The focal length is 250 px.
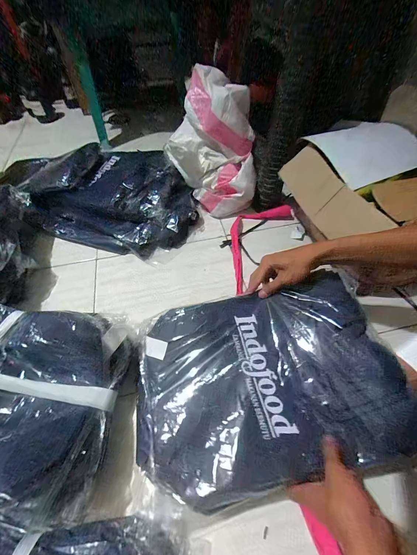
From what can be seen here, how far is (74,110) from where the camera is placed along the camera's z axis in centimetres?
135.7

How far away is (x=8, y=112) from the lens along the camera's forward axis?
1315 millimetres

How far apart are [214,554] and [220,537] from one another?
0.02m

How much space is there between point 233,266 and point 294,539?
55.2 cm

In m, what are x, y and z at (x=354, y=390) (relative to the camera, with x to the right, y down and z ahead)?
(0.228, 0.177, 0.385)

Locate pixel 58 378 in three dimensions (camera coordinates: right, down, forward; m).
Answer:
(-0.270, 0.182, 0.445)

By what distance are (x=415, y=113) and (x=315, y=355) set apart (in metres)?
0.70

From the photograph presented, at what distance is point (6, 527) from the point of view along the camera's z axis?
13.26 inches

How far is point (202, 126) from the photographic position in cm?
70.6

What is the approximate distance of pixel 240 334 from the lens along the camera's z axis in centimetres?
48.1

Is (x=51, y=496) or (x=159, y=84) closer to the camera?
(x=51, y=496)

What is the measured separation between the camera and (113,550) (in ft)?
1.05

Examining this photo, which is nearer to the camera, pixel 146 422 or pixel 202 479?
pixel 202 479

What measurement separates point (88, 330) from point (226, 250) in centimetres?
43.8

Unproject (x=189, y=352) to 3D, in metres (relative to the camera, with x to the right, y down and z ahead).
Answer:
(-0.035, 0.142, 0.469)

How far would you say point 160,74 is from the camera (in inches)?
39.76

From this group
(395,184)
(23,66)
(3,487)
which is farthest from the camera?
(23,66)

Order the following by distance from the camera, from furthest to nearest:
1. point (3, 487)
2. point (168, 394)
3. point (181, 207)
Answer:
point (181, 207), point (168, 394), point (3, 487)

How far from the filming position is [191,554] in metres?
0.37

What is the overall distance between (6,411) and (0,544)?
16.1 cm

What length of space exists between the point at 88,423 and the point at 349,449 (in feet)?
1.33

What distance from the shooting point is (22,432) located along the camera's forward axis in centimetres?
36.8

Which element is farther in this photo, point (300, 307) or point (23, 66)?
point (23, 66)
